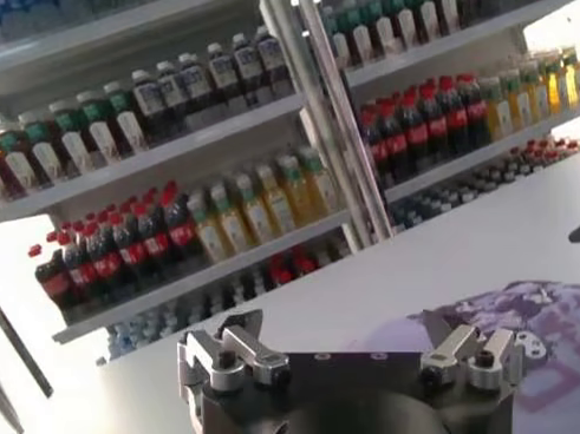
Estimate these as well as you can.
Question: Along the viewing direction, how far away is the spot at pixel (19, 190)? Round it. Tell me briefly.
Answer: About 43 in.

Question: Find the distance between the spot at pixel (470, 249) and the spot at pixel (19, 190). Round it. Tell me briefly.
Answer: Straight line: 44 in.

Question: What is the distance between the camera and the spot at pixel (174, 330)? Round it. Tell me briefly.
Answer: I'd say 47 in.

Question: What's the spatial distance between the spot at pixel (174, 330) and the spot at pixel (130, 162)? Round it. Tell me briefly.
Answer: They're about 20 in apart.

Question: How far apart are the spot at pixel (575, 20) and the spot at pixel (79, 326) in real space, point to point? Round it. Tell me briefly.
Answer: Around 74 in.

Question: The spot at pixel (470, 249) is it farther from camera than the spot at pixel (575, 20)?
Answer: Nope

